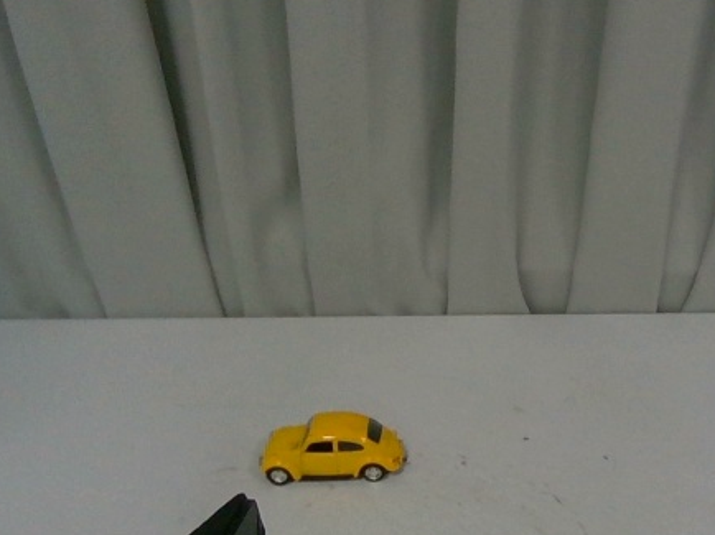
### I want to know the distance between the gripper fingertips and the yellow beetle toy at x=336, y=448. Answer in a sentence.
From the end effector fingertips to the yellow beetle toy at x=336, y=448 it is 38cm.

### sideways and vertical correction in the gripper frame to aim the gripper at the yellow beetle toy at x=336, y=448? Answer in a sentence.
The sideways and vertical offset from the gripper's axis to the yellow beetle toy at x=336, y=448 is 8cm to the left and 22cm down.

